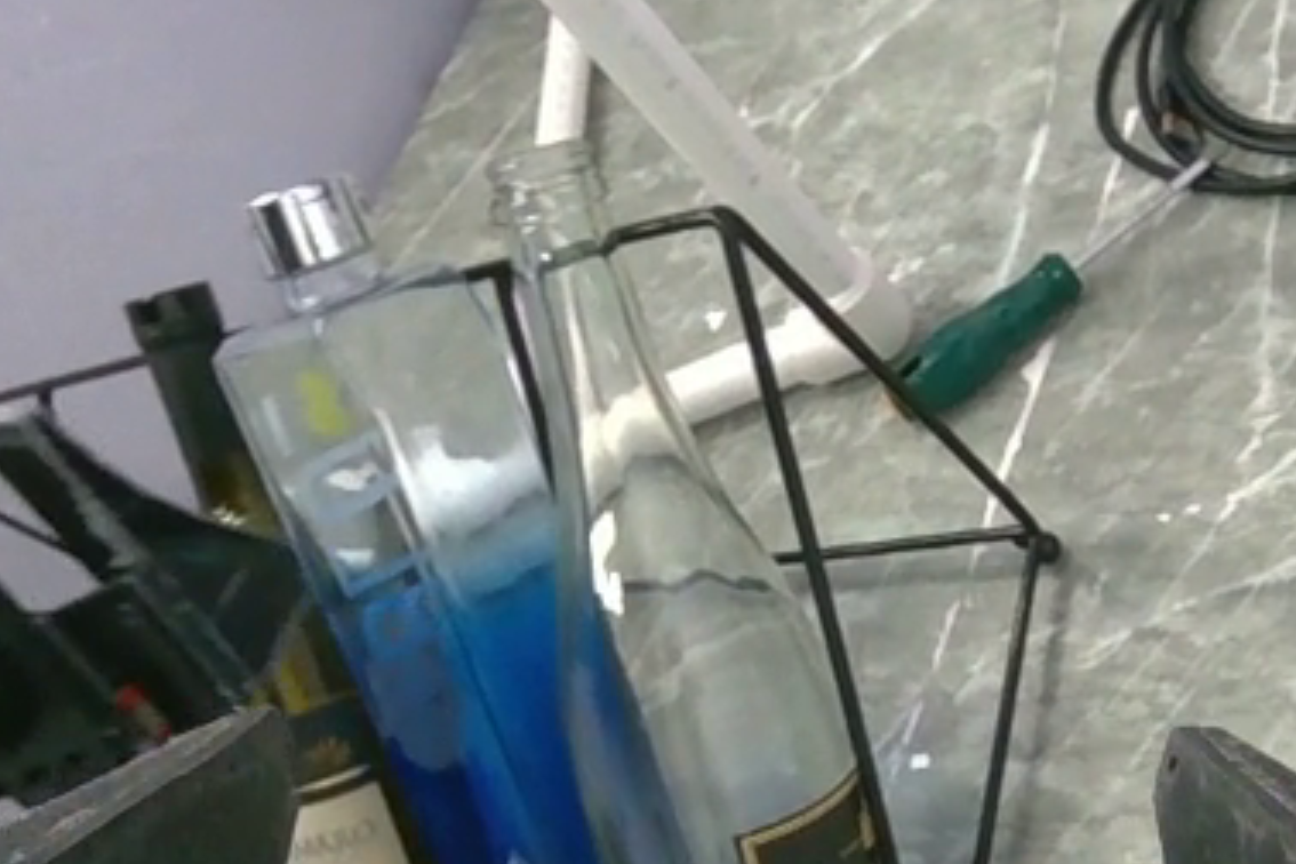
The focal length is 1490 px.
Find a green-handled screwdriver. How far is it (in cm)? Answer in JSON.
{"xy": [975, 348], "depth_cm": 57.8}
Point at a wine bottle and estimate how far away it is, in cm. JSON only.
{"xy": [732, 810], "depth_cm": 41.2}
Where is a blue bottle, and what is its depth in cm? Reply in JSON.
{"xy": [378, 399], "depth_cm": 43.1}
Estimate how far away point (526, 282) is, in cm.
40.4
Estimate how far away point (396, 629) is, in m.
0.450
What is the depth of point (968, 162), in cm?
65.1
